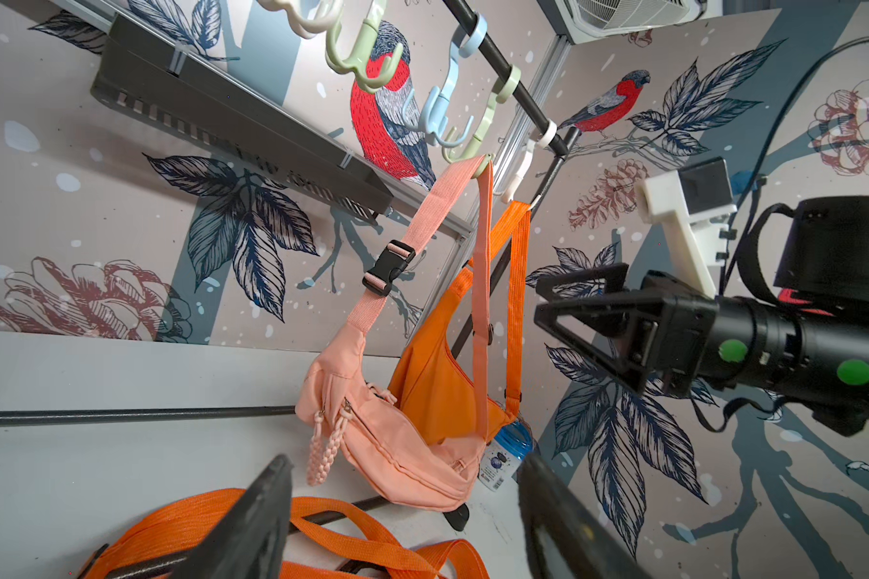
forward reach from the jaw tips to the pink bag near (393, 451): 20.3 cm
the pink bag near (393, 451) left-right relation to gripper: left
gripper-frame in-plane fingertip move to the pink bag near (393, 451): left: 1.1 cm / down: 26.0 cm
